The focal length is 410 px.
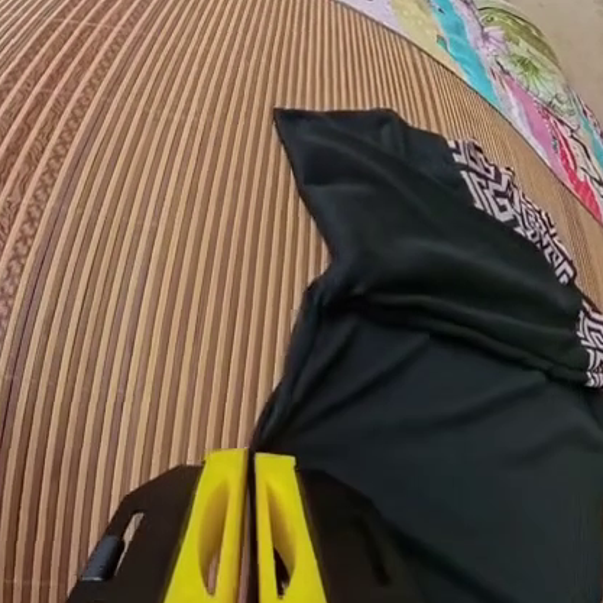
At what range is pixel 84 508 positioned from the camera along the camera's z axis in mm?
157

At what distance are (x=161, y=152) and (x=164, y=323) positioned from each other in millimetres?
125

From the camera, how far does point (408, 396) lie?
270mm

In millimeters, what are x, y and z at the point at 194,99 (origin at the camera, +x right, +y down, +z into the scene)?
(-73, -159, 302)

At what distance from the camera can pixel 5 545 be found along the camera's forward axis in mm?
131

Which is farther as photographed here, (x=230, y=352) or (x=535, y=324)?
(x=535, y=324)

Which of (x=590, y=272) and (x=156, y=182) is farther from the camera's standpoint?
(x=590, y=272)

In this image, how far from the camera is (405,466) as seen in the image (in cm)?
25.1

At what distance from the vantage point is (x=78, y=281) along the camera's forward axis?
0.669ft

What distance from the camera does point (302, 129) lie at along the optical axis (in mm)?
330

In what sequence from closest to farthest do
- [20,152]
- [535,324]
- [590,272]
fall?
[20,152]
[535,324]
[590,272]

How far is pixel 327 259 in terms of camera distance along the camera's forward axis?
0.290 metres

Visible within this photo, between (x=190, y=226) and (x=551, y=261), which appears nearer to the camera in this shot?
(x=190, y=226)

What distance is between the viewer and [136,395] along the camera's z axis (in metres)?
0.193

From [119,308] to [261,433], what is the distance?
10.2cm

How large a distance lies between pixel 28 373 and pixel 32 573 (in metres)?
0.098

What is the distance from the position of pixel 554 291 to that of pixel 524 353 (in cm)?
11.6

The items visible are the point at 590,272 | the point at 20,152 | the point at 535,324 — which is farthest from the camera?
the point at 590,272

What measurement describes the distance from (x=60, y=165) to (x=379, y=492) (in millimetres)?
282

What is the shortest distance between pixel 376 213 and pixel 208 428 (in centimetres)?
20.0

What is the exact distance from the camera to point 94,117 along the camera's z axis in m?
0.253

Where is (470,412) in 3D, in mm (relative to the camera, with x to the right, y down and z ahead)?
(132, 77, 297)

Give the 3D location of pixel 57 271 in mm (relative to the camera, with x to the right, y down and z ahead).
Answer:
(-127, -25, 200)
